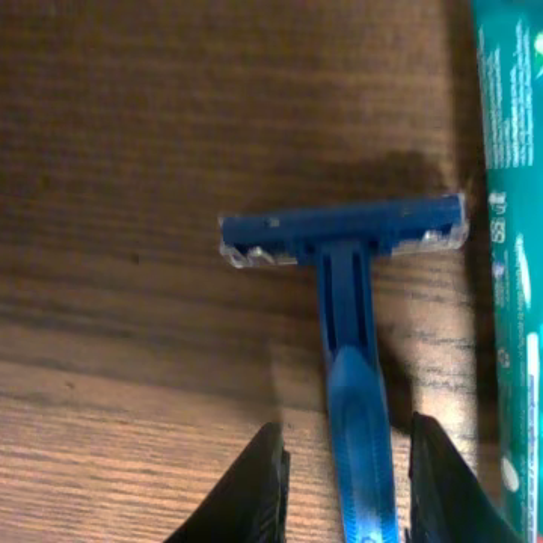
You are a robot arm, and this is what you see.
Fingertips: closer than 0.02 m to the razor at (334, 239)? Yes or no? No
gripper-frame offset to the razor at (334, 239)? Right by 0.001 m; up by 0.041 m; forward by 0.008 m
